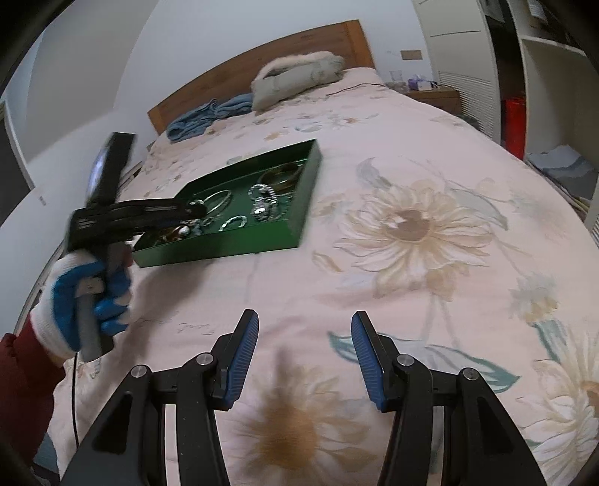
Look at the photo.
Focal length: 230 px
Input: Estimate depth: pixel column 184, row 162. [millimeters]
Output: about 877mm
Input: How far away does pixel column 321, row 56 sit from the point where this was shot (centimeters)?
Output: about 93.5cm
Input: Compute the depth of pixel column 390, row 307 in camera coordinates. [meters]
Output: about 0.142m
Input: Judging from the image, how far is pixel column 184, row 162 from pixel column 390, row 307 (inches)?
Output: about 41.3in
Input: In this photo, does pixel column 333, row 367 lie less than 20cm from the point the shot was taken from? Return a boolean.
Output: true
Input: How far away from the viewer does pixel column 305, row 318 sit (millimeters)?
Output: about 161mm
